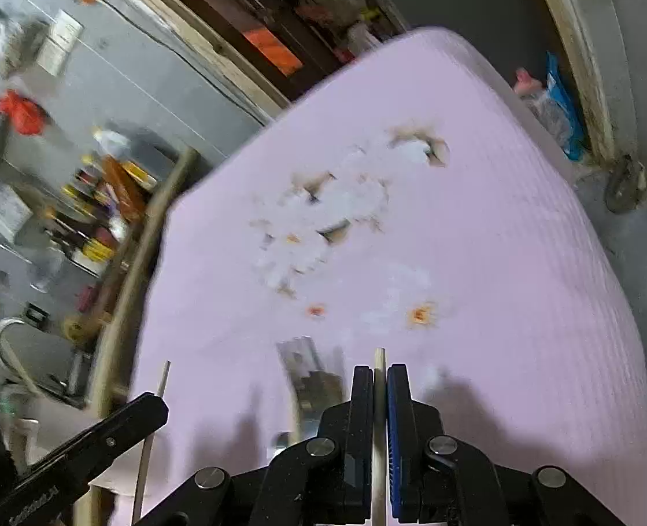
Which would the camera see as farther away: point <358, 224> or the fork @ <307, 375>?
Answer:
point <358, 224>
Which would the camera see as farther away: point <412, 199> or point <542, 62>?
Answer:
point <542, 62>
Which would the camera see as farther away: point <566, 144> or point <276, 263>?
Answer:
point <566, 144>
